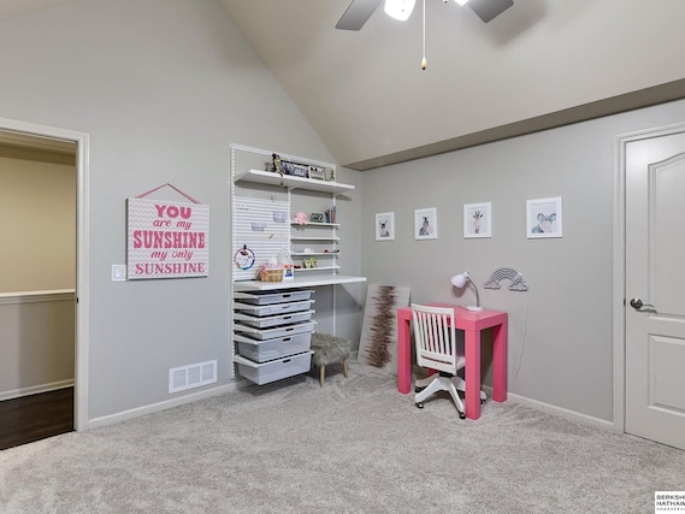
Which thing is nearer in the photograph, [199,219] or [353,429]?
[353,429]

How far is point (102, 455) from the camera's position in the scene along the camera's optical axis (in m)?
2.40

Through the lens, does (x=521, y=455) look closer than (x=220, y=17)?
Yes

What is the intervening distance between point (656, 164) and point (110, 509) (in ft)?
12.2

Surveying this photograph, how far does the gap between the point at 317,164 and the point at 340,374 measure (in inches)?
87.4

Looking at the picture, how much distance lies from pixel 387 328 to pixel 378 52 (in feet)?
8.64

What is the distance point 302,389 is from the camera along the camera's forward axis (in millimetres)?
3469

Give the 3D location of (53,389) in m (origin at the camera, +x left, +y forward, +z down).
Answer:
(2.72, 3.71, 1.25)

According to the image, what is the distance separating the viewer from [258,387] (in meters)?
3.54

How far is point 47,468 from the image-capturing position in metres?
2.27

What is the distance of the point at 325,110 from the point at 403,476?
3.19 m

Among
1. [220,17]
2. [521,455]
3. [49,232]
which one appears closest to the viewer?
[521,455]

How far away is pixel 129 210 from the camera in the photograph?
287cm

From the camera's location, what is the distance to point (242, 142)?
11.6 ft

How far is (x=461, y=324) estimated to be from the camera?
291 cm

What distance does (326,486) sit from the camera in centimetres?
204

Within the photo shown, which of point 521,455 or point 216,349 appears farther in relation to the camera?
point 216,349

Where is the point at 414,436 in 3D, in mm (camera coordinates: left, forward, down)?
(-493, 2577, 1220)

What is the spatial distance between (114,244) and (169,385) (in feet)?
3.89

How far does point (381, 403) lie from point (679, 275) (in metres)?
2.27

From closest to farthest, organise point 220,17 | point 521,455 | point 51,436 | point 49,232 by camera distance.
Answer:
point 521,455 → point 51,436 → point 220,17 → point 49,232

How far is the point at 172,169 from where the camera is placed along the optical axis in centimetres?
312

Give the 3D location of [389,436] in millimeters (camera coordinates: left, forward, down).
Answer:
(-322, 2585, 1221)
